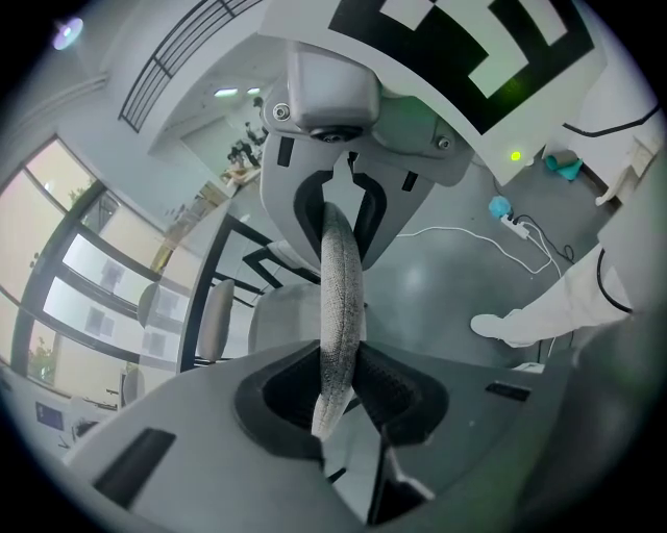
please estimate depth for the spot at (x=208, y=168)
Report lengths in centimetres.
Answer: The range from the camera to the spot at (x=208, y=168) is 369.7 centimetres.
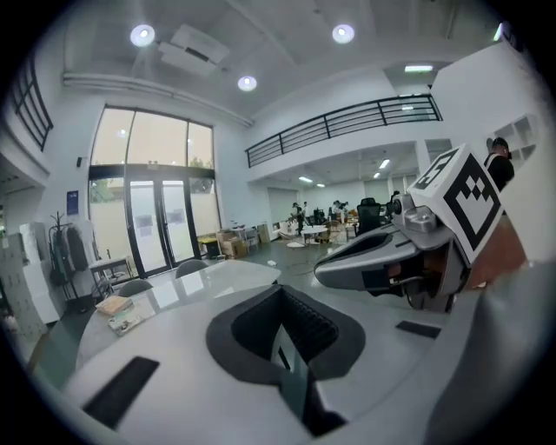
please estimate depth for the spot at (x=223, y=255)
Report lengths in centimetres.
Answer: The range from the camera to the spot at (x=223, y=255) is 363.6 centimetres.
